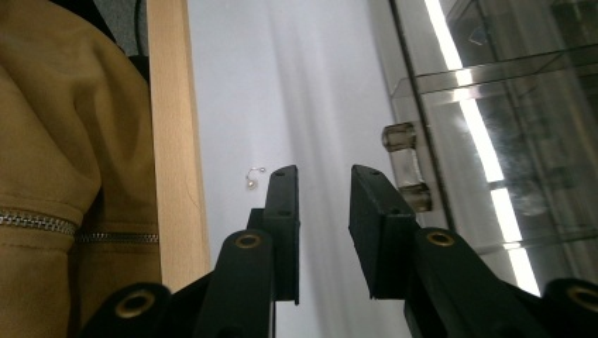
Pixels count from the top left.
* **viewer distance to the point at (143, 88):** 25.8 cm
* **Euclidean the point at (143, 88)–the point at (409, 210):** 25.5 cm
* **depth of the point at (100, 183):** 19.3 cm
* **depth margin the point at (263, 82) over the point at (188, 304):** 15.6 cm
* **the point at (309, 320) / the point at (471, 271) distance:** 14.6 cm
